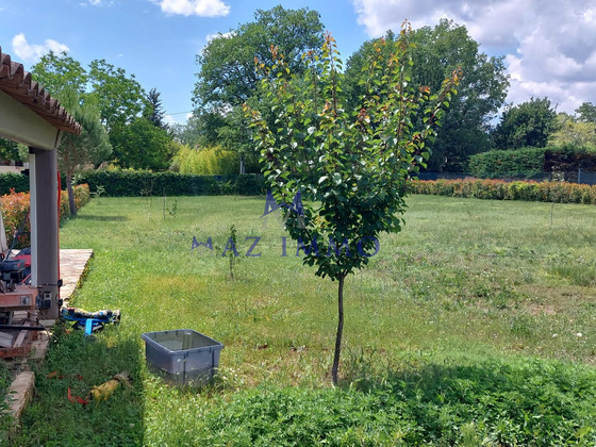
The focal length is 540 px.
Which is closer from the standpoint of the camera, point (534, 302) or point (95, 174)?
point (534, 302)

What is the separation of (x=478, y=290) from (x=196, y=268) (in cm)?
525

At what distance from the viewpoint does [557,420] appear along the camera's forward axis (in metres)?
4.09

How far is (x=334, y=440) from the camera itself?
12.1ft

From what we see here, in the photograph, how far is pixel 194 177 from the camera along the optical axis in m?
40.5

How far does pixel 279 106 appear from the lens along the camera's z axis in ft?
17.8

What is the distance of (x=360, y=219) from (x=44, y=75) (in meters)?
36.8

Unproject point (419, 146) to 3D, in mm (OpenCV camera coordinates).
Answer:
(1172, -744, 5235)

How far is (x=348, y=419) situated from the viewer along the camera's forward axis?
3952 mm

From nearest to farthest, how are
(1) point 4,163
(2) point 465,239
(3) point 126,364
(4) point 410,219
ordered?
(3) point 126,364, (2) point 465,239, (4) point 410,219, (1) point 4,163

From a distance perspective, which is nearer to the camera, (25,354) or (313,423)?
(313,423)

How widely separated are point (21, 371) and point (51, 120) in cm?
271

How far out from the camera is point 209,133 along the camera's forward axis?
4806 cm

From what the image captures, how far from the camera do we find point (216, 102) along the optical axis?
48.5 metres

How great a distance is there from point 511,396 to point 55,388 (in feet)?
12.4

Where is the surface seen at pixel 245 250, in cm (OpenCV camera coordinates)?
(-128, 65, 1303)

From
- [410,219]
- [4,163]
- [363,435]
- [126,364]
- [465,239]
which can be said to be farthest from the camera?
[4,163]

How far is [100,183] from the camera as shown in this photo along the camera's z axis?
36785 millimetres

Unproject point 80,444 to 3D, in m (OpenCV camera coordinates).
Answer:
(-1.47, 1.49, 3.60)

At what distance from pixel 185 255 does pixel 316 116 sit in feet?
24.6

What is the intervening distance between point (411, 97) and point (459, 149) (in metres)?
50.4

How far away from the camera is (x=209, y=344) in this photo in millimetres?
5541

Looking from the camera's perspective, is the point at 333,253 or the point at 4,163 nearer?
the point at 333,253
